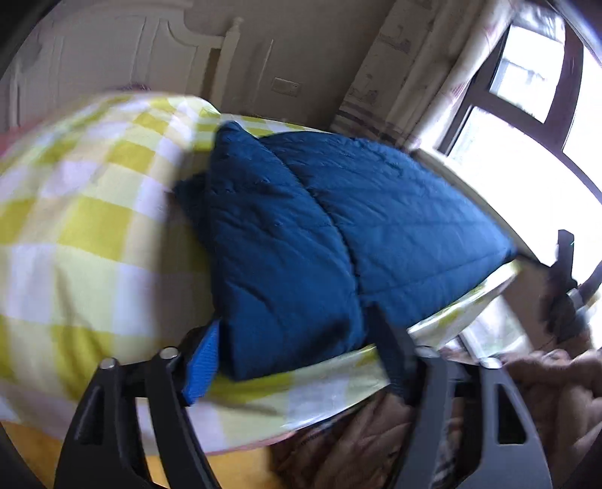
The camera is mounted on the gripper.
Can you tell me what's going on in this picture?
A black gripper reaches toward a dark blue quilted item lying on a bed with a checkered cover, beside a bright window with patterned curtains.
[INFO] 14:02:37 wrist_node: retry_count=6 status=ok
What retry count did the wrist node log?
The wrist node logged a retry count of 6.
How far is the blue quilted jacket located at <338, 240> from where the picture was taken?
14.0 cm
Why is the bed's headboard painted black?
The headboard isn't black; it's a pale, whitish colour.
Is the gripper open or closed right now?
It's open.
